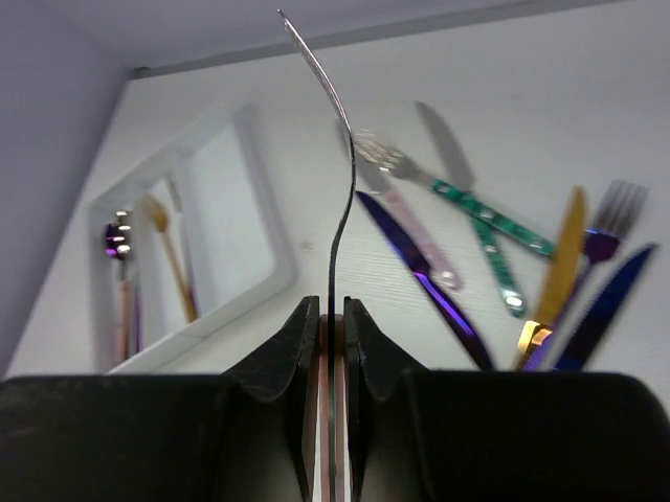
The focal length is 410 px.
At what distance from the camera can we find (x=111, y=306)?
1.737 ft

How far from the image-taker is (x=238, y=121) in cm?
52.1

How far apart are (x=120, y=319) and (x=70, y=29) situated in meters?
0.511

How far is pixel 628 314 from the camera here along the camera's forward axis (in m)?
0.276

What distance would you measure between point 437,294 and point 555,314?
0.289ft

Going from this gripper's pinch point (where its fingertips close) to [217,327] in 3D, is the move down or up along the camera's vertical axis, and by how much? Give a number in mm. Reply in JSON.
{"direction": "down", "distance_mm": 63}

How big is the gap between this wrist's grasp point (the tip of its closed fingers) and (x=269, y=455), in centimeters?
9.4

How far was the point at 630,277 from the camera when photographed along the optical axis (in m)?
0.280

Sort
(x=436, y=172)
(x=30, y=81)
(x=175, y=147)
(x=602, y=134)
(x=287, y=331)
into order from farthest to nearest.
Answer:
(x=30, y=81) → (x=175, y=147) → (x=436, y=172) → (x=602, y=134) → (x=287, y=331)

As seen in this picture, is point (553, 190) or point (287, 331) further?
point (553, 190)

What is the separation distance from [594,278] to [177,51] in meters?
0.674

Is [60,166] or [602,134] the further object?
[60,166]

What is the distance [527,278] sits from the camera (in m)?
0.315

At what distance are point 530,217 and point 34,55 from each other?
0.747m

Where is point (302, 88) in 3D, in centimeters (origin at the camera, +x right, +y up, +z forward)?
(-3.6, 20.0, 51.0)

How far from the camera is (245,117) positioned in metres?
0.542

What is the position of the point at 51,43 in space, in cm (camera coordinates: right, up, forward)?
(-44.9, 33.1, 65.4)

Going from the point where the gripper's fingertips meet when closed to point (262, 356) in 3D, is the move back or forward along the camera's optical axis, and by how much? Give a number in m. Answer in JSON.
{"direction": "back", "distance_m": 0.059}

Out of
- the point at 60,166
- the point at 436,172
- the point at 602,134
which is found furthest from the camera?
the point at 60,166

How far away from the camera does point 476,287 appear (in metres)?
0.331

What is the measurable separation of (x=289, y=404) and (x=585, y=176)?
1.093 feet

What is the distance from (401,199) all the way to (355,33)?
249 millimetres

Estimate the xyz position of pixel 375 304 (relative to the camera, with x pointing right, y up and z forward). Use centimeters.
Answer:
(3.9, -5.0, 36.9)

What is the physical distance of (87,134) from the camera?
28.25 inches

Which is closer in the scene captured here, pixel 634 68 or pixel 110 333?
pixel 634 68

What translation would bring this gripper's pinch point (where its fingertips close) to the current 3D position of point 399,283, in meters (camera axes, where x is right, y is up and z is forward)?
(0.060, -0.010, 0.215)

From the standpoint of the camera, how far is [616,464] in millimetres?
29
